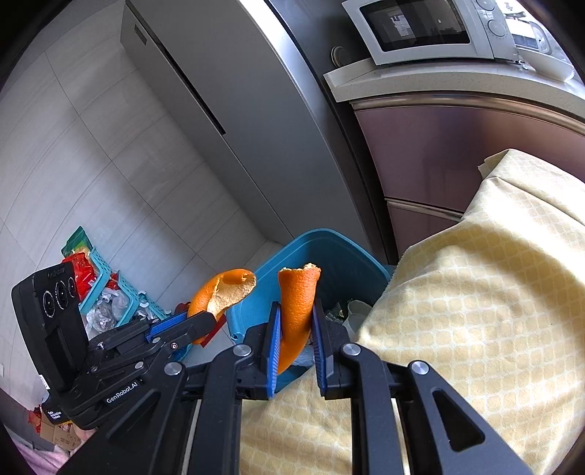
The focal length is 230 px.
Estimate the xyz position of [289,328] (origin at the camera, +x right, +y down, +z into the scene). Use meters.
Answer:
(-0.002, 0.038, 0.108)

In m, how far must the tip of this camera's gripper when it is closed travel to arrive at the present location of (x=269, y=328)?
0.039

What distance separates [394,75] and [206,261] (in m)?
1.381

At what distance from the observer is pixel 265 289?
0.348 metres

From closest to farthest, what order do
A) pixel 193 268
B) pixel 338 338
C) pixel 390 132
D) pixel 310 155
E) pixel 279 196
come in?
1. pixel 338 338
2. pixel 390 132
3. pixel 310 155
4. pixel 279 196
5. pixel 193 268

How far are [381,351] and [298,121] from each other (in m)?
0.549

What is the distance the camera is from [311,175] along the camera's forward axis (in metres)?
0.662

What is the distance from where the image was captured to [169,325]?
0.520 ft

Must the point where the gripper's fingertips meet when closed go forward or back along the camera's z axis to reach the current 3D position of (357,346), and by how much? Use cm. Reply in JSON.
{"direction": "back", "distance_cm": 5.1}

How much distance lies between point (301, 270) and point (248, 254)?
1478mm

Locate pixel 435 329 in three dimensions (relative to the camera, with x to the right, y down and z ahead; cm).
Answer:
(9.1, 4.9, 11.9)

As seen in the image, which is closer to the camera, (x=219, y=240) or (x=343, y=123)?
(x=343, y=123)

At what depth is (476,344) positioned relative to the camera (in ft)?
0.316

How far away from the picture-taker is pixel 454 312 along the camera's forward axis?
118 mm

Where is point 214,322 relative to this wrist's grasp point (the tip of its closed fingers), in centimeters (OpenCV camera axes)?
(-6.3, 1.7, 3.1)

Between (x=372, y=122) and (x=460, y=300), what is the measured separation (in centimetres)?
49.9

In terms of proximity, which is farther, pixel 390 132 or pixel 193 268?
pixel 193 268

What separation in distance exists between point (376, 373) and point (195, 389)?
0.062 meters

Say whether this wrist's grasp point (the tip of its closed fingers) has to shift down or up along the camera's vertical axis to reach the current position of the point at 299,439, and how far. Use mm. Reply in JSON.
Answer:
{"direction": "down", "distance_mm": 84}

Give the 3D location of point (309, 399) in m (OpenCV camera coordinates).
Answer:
(0.011, 0.100, 0.129)

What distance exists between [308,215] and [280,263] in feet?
1.907

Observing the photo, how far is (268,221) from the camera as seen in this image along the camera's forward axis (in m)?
1.280

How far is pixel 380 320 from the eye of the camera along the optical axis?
147 millimetres

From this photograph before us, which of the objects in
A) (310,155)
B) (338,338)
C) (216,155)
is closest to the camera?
(338,338)

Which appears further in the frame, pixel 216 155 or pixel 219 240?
pixel 219 240

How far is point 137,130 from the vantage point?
867 mm

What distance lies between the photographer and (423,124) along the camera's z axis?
36.8 centimetres
